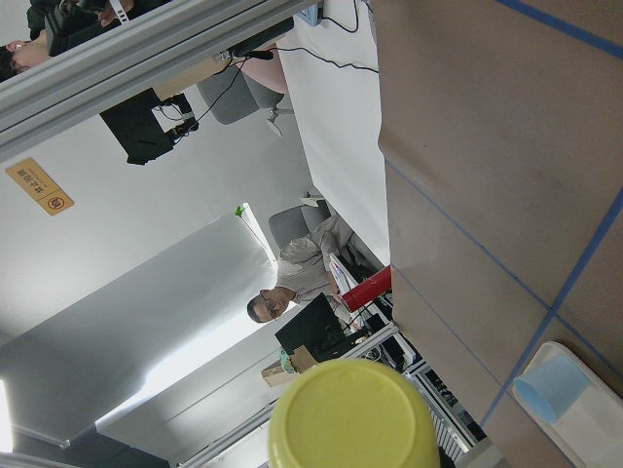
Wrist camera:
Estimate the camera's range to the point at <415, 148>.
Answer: 75 centimeters
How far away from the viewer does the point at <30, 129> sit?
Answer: 46 centimeters
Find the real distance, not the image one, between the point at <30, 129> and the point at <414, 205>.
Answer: 64 centimeters
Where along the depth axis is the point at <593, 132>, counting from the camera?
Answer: 43 centimeters
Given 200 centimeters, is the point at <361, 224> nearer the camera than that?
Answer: yes
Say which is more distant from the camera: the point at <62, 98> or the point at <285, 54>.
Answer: the point at <285, 54>
